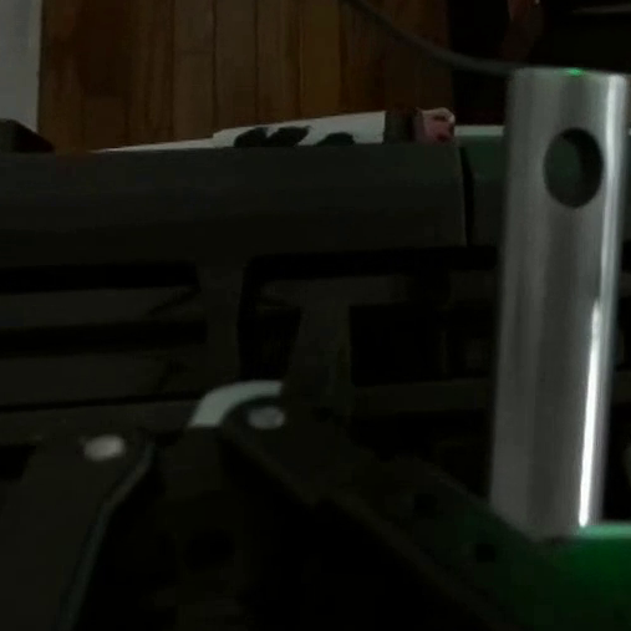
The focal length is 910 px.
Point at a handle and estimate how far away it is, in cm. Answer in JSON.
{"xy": [558, 330], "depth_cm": 17.0}
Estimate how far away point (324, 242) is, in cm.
27.1
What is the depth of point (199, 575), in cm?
11.6
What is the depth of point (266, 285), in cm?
28.2
